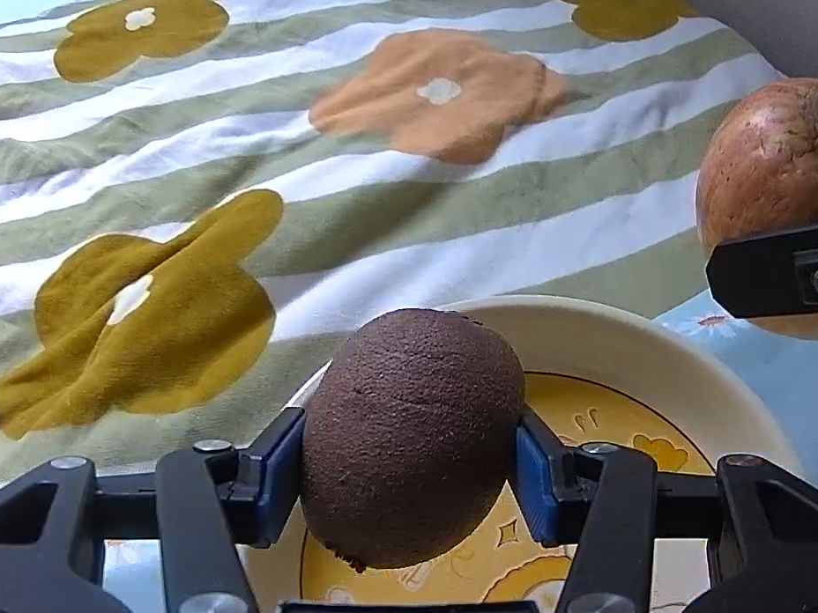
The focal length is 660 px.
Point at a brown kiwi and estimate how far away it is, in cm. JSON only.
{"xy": [415, 407], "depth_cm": 12.7}
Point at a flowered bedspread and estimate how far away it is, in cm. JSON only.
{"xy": [101, 228], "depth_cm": 61.3}
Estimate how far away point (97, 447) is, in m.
0.431
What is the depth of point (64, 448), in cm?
42.7
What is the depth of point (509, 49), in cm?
79.9
